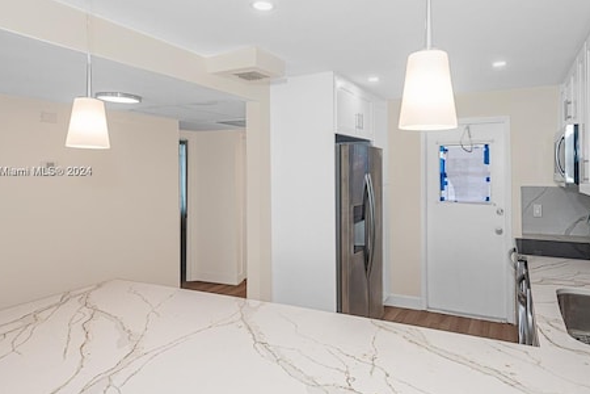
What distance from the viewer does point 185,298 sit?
1847 mm

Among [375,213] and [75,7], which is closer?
[75,7]

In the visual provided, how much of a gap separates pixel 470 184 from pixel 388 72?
1548 millimetres

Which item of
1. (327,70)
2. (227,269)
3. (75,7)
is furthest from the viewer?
(227,269)

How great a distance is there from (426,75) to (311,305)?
2.52 metres

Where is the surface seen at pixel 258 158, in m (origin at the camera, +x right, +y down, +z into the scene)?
(-0.27, -0.32, 3.28)

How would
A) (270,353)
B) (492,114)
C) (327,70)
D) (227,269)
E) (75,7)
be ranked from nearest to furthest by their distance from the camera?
(270,353)
(75,7)
(327,70)
(492,114)
(227,269)

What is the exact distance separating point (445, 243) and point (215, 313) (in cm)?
294

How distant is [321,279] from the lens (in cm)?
314

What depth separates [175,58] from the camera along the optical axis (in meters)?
2.44

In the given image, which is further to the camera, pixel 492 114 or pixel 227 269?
pixel 227 269

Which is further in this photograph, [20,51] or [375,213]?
[375,213]

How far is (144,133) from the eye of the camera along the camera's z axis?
407 centimetres

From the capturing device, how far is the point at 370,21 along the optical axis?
1.98m

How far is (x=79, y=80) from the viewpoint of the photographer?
8.15 ft

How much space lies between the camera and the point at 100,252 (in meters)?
3.72

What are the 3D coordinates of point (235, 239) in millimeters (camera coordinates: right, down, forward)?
(-721, 527, 5230)

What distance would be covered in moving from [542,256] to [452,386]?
7.24 feet

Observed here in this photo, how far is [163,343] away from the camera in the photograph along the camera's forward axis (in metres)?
1.40

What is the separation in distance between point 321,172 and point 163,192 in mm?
1980

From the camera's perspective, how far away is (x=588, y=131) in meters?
1.96

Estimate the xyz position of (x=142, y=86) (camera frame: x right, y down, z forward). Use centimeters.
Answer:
(-95, -71, 263)

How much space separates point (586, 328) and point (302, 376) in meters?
1.61
